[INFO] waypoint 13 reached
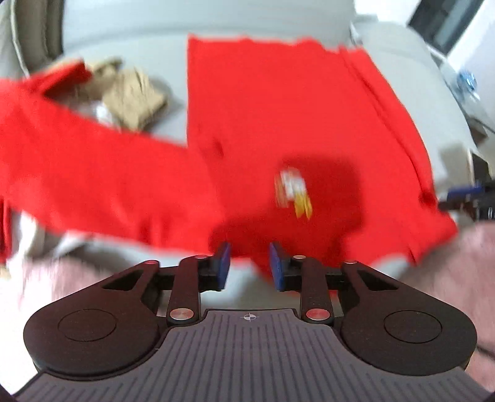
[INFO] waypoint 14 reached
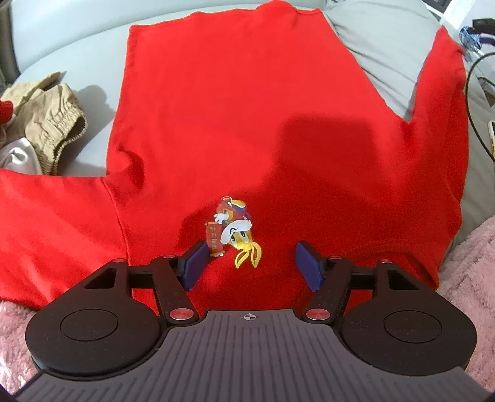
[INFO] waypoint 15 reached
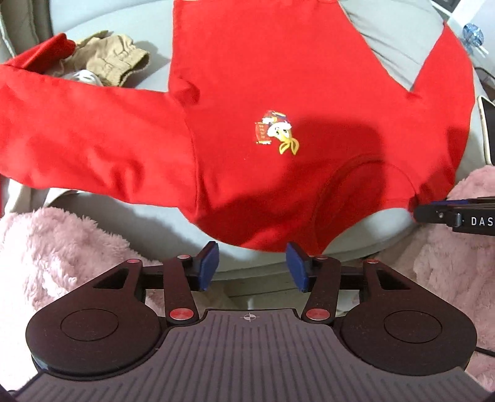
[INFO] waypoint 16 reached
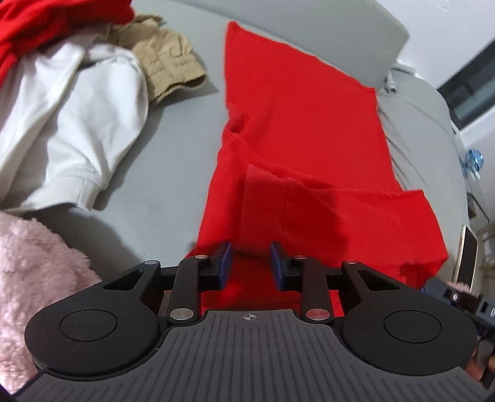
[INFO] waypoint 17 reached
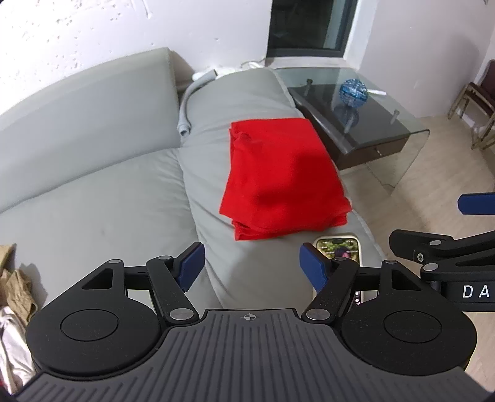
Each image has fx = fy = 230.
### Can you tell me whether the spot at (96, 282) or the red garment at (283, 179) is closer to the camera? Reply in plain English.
Of the spot at (96, 282) and the red garment at (283, 179), the lower depth value goes to the spot at (96, 282).

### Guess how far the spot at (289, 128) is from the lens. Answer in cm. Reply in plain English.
The distance between the lens and the spot at (289, 128) is 51.5 cm.

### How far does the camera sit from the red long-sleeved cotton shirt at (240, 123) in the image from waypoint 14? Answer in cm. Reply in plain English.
The red long-sleeved cotton shirt at (240, 123) in the image from waypoint 14 appears at a camera distance of 23.1 cm.

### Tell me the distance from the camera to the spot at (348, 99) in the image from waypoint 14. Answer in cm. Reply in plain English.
The spot at (348, 99) in the image from waypoint 14 is at a depth of 26.3 cm.

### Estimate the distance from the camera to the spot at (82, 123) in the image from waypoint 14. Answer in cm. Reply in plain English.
From the lens, the spot at (82, 123) in the image from waypoint 14 is about 20.4 cm away.

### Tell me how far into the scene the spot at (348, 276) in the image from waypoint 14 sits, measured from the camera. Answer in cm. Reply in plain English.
The spot at (348, 276) in the image from waypoint 14 lies at roughly 8.5 cm from the camera.

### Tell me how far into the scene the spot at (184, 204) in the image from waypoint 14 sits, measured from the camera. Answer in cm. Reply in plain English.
The depth of the spot at (184, 204) in the image from waypoint 14 is 18.4 cm.

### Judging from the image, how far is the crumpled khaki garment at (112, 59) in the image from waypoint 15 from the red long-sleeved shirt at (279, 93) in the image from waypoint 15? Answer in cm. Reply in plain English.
The real-world distance between the crumpled khaki garment at (112, 59) in the image from waypoint 15 and the red long-sleeved shirt at (279, 93) in the image from waypoint 15 is approximately 23.6 cm.

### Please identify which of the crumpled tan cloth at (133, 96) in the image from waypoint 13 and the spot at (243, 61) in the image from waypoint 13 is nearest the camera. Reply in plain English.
Comparing the crumpled tan cloth at (133, 96) in the image from waypoint 13 and the spot at (243, 61) in the image from waypoint 13, the smaller distance from the camera belongs to the crumpled tan cloth at (133, 96) in the image from waypoint 13.

